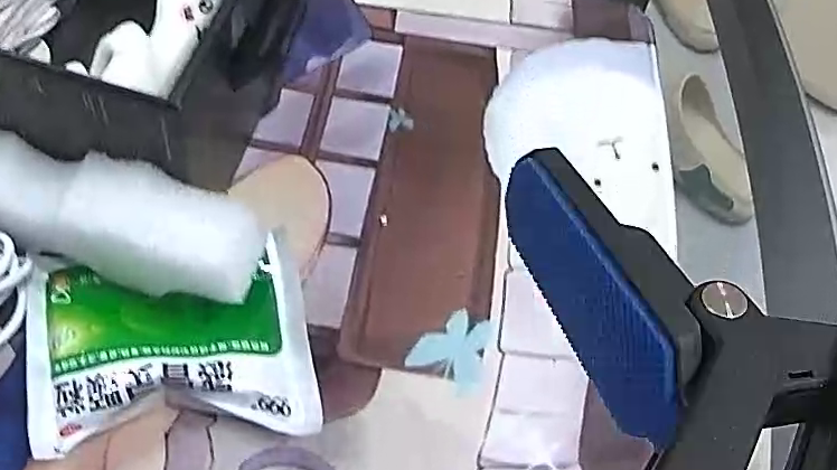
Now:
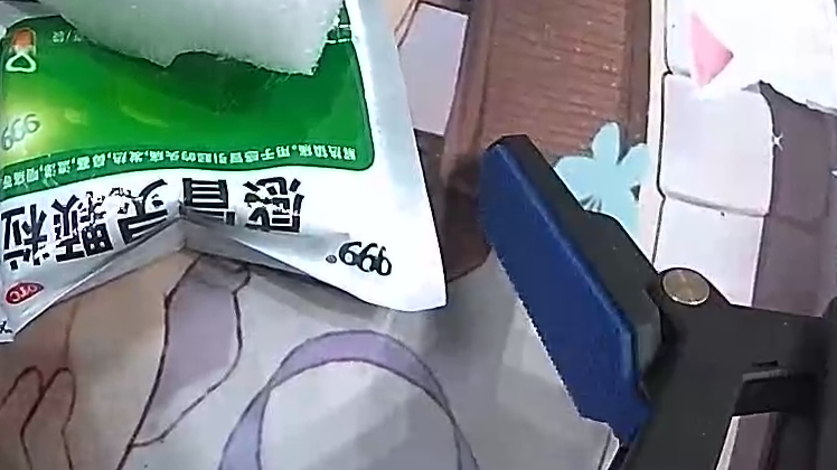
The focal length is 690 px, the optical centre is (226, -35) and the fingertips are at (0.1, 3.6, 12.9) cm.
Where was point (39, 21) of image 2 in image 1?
[71, 270]
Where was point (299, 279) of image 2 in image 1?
[239, 419]
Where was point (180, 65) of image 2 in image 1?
[162, 298]
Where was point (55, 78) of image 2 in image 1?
[82, 305]
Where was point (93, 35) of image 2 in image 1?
[107, 279]
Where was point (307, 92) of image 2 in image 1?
[239, 310]
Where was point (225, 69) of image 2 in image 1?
[189, 300]
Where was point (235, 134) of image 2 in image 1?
[194, 336]
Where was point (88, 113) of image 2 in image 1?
[104, 326]
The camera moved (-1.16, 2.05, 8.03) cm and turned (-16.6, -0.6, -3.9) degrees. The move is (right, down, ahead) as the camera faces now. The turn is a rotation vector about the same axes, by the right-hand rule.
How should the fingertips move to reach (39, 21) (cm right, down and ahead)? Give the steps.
In image 1: (71, 270)
Lens distortion: too large to triangulate
Depth ≈ 12.2 cm
Right of the camera = (x − centre x) × depth / focal length = (39 − 226) × 12.2 / 690 = -3.3 cm
Down from the camera = (y − centre y) × depth / focal length = (21 − (-35)) × 12.2 / 690 = 1.0 cm
Offset = (right, down, depth) − fingertips = (-3.3, 1.0, 12.2) − (0.1, 3.6, 12.9) = (-3.4, -2.6, -0.7) cm
Would closing now pinch that exact spot? no
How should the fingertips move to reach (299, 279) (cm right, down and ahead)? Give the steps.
In image 1: (239, 419)
Lens distortion: too large to triangulate
Depth ≈ 11.1 cm
Right of the camera ≈ 1.3 cm
Down from the camera ≈ 5.5 cm
Offset = (right, down, depth) − fingertips = (1.3, 5.5, 11.1) − (0.1, 3.6, 12.9) = (1.2, 1.9, -1.8) cm
Would closing now pinch that exact spot? maybe
